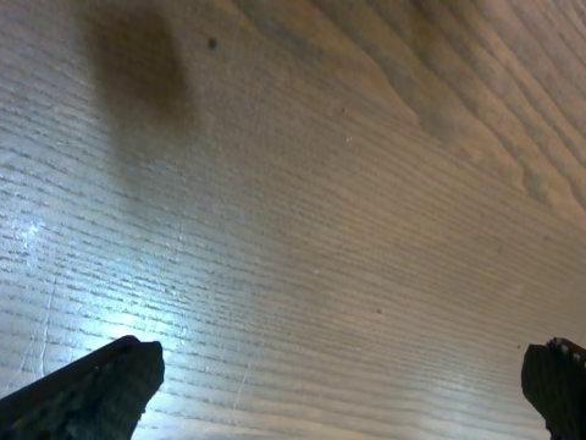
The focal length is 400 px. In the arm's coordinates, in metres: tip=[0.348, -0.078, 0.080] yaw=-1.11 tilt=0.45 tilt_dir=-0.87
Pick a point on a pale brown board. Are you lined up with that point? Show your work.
Pale brown board: pixel (346, 193)
Going straight down, the gripper lands at: (253, 232)
Offset right in the picture ≈ 0.043 m
Offset up in the picture ≈ 0.013 m
Picture right, in the arm's axes = (cos(yaw), sin(yaw)) = (cos(-1.11), sin(-1.11)) = (0.445, -0.896)
Picture up, in the arm's axes = (-sin(yaw), cos(yaw)) = (0.896, 0.445)
Move = offset right × picture right + offset up × picture up = 0.043 × (0.445, -0.896) + 0.013 × (0.896, 0.445) = (0.031, -0.033) m
Target = tip + move = (0.348, -0.078) + (0.031, -0.033) = (0.379, -0.111) m
Length of the move = √(0.031² + (-0.033)²) = 0.045 m
Lined up (within 0.02 m)? 0.045 ≥ 0.02, so no
